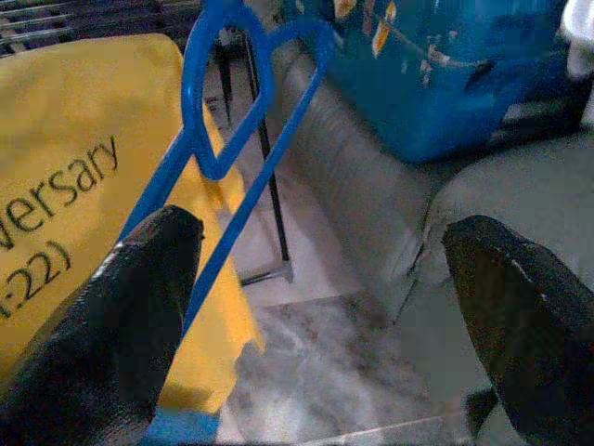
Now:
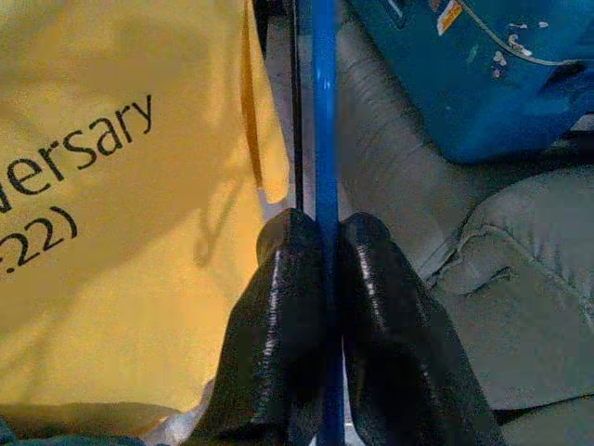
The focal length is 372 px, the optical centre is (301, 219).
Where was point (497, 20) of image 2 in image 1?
[417, 35]
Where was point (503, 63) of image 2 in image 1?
[429, 70]
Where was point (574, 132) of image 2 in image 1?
[508, 121]
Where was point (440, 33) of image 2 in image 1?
[376, 54]
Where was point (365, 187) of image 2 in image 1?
[337, 201]
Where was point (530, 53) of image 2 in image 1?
[448, 58]
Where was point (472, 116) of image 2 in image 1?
[415, 119]
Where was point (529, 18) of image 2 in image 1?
[441, 28]
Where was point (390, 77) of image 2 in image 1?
[343, 99]
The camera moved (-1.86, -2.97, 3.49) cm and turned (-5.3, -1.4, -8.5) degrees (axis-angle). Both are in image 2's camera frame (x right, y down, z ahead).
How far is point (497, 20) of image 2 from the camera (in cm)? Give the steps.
In image 1: (417, 35)
Lens distortion: small
With the camera's turn undone = (417, 35) rotated by (5.3, 1.4, 8.5) degrees = (463, 10)
Disparity in x = 463 - 497 = -34 px
Pixels from centre = 463 - 301 = 162 px
Depth = (focal length * move right - pixels from centre * move ahead) / disparity = (372 * (-1.86) - 162 * 3.49) / (-34) = (-691.92 - 565.38) / (-34) = -1257.3 / (-34) = 37.0 cm
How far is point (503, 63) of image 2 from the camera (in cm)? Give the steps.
In image 1: (429, 70)
Lens distortion: small
With the camera's turn undone = (429, 70) rotated by (5.3, 1.4, 8.5) degrees = (469, 50)
Disparity in x = 469 - 503 = -34 px
Pixels from centre = 469 - 301 = 168 px
Depth = (focal length * move right - pixels from centre * move ahead) / disparity = (372 * (-1.86) - 168 * 3.49) / (-34) = (-691.92 - 586.32) / (-34) = -1278.24 / (-34) = 37.6 cm
